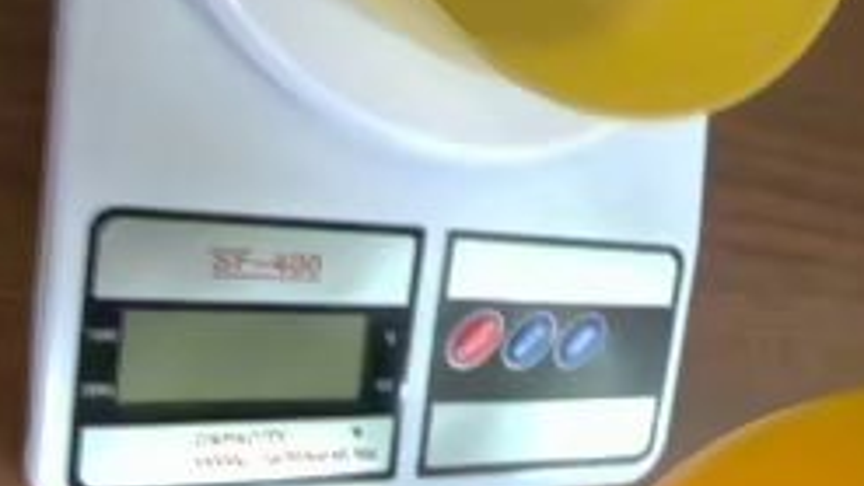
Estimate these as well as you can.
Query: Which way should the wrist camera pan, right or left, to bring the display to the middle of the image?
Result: left
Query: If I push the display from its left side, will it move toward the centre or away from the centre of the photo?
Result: toward the centre
